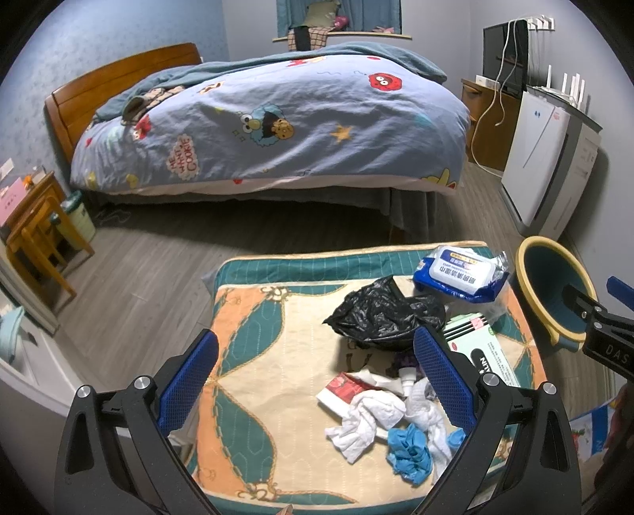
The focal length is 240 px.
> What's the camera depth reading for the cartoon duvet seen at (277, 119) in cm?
52.9 centimeters.
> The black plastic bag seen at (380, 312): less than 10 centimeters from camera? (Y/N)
N.
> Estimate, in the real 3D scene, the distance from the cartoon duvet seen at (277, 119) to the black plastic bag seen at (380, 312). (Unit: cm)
51.3 centimeters.
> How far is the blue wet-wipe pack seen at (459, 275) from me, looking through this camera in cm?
30.8 centimeters.
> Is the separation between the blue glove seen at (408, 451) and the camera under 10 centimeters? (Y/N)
N.
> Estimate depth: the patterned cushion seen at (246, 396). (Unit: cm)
27.2 centimeters.
